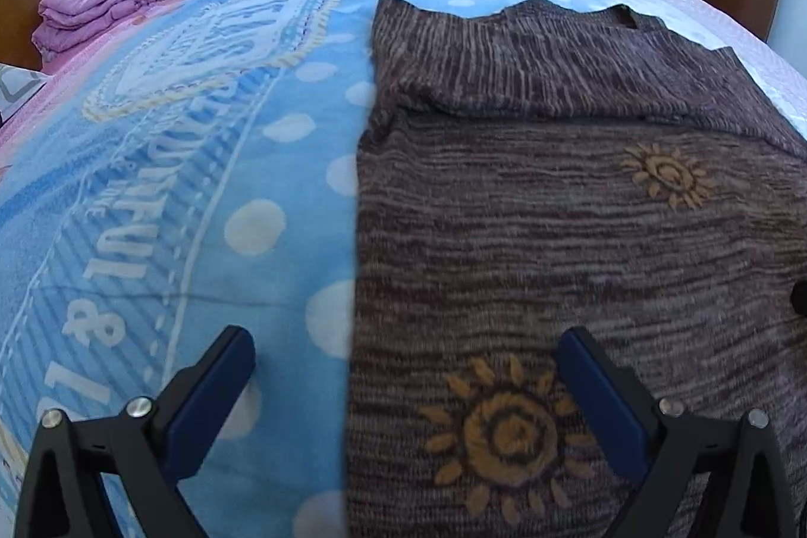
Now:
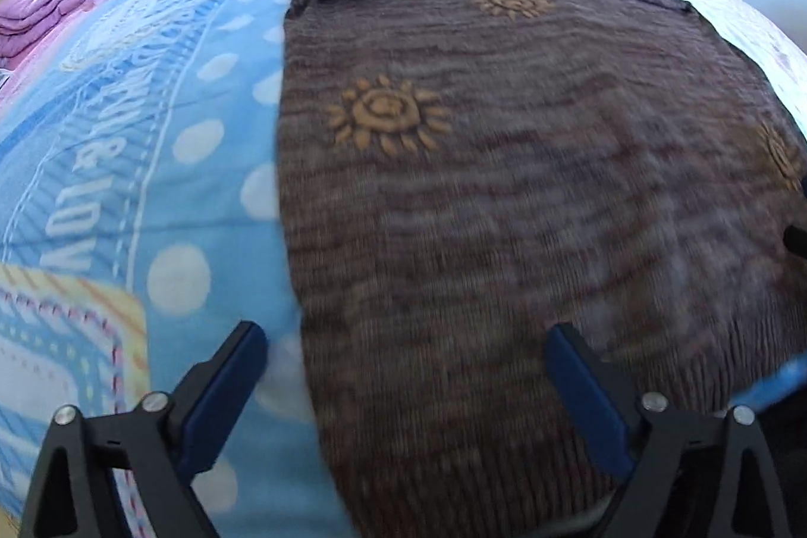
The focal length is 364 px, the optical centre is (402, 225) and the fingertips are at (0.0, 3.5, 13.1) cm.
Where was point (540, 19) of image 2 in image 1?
[703, 215]
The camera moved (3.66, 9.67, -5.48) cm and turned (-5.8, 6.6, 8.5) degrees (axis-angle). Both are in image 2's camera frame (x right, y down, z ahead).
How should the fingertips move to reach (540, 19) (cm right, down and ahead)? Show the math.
In image 1: (703, 215)
Lens distortion: too large to triangulate
Estimated depth ≈ 20.1 cm
Right of the camera ≈ 9.2 cm
Down from the camera ≈ -13.6 cm
Offset = (right, down, depth) - fingertips = (9.2, -13.6, 20.1) - (0.0, 3.5, 13.1) = (9.2, -17.1, 7.0) cm
Would the fingertips close on that exact spot? no
